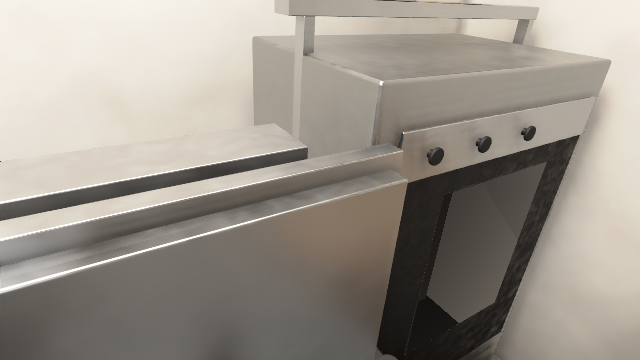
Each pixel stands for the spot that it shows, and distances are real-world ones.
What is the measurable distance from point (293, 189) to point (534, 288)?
4.859 ft

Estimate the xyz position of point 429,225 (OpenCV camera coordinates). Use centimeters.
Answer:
(26.9, 11.2, 93.2)

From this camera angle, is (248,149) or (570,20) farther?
(570,20)

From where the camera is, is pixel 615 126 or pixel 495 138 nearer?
pixel 495 138

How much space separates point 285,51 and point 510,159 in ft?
2.141

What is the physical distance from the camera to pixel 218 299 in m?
0.495

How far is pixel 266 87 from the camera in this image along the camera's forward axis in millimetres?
1080

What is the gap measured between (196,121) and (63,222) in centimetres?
83.5

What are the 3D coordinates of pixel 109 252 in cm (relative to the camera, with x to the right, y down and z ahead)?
(-22.4, 7.7, 40.4)

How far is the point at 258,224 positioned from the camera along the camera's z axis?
1.568 feet

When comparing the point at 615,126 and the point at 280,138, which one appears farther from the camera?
the point at 615,126

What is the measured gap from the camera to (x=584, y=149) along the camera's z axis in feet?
4.354

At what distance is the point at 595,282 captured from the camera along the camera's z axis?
1.385 meters

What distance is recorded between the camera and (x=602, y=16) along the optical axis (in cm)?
120.6

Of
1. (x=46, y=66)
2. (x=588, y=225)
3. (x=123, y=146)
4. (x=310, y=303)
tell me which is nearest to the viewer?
(x=123, y=146)

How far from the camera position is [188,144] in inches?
22.53

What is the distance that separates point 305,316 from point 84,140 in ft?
2.719

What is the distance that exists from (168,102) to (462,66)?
814 millimetres

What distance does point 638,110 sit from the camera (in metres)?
1.177

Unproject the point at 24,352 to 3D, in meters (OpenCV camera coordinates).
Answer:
(-0.299, 0.175, 0.385)

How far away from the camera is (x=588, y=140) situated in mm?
1311

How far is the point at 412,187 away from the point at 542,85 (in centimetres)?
46.8

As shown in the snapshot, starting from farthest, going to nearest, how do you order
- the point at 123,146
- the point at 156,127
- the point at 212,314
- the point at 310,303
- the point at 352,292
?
the point at 156,127 > the point at 352,292 > the point at 310,303 > the point at 123,146 > the point at 212,314
